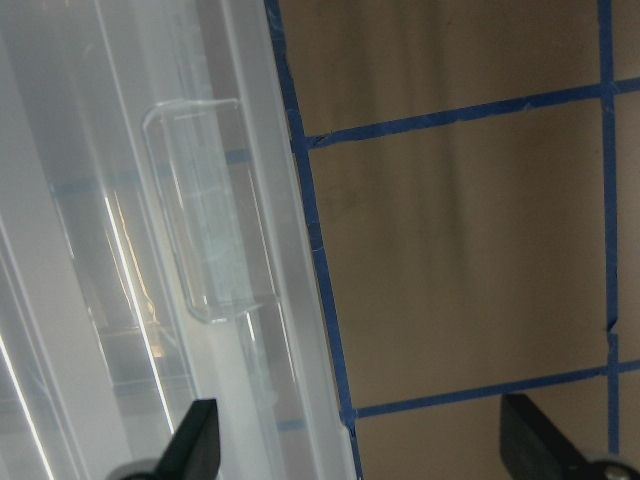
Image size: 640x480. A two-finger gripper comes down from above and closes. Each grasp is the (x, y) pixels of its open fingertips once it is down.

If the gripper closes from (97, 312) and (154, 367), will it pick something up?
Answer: No

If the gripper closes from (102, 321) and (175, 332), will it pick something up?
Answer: Yes

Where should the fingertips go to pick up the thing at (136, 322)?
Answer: [[113, 320], [164, 331]]

